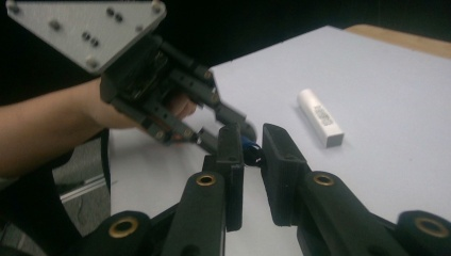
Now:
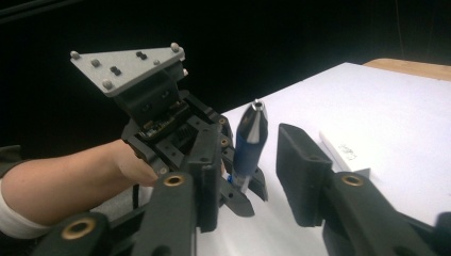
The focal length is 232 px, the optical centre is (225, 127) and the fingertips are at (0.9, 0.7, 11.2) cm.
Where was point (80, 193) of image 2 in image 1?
[44, 142]
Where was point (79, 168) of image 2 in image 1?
[38, 118]
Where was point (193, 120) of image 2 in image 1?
[176, 74]
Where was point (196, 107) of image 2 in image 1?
[176, 60]
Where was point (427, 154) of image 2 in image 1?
[395, 121]
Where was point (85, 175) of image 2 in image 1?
[48, 125]
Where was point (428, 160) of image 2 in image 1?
[395, 127]
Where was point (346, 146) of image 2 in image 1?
[323, 111]
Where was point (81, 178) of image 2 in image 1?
[44, 128]
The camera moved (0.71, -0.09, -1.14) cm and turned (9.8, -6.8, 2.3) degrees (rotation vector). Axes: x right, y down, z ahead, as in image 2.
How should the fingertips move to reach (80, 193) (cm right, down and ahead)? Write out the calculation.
In image 1: (44, 142)
Lens distortion: small
Corrected for the turn = (44, 142) rotated by (-9.8, 6.8, -2.3) degrees = (82, 186)
Disparity in y = 186 − 193 = -7 px, too small to triangulate
Depth by eye ≈ 28.0 cm
Right of the camera ≈ -17.8 cm
Down from the camera ≈ 8.0 cm
Offset = (right, down, depth) − fingertips = (-17.8, 8.0, 28.0) − (0.9, 0.7, 11.2) = (-18.7, 7.3, 16.8) cm
Would the fingertips close on that exact spot? no
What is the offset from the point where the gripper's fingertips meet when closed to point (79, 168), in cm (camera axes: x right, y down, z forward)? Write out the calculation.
In image 1: (38, 118)
Lens distortion: small
Corrected for the turn = (38, 118) rotated by (-9.8, 6.8, -2.3) degrees = (79, 163)
Disparity in y = 163 − 168 = -5 px, too small to triangulate
Depth by eye ≈ 27.3 cm
Right of the camera ≈ -17.4 cm
Down from the camera ≈ 4.8 cm
Offset = (right, down, depth) − fingertips = (-17.4, 4.8, 27.3) − (0.9, 0.7, 11.2) = (-18.3, 4.1, 16.1) cm
Would the fingertips close on that exact spot? no
